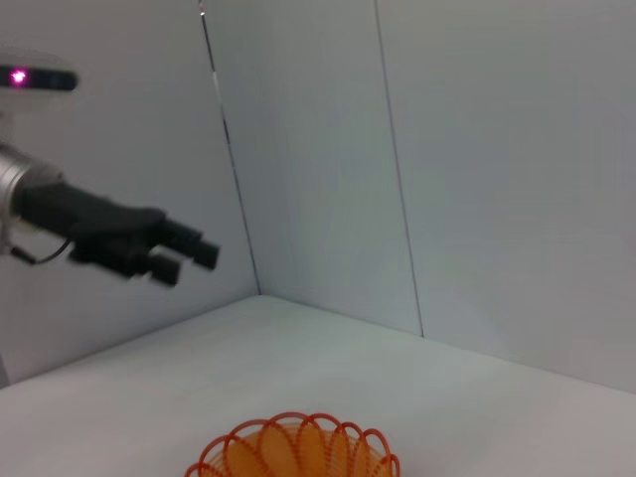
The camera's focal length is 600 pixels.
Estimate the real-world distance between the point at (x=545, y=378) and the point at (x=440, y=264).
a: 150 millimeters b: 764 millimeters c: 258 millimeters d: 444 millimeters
a

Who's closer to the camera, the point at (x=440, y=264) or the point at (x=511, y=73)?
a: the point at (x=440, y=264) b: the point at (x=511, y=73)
b

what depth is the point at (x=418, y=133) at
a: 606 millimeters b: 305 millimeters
a

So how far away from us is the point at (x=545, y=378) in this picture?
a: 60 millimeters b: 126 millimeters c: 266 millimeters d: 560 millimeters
d

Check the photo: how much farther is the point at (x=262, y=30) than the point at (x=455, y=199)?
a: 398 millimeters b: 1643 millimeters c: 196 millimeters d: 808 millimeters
c

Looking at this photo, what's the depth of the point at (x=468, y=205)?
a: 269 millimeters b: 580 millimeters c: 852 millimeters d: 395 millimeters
b

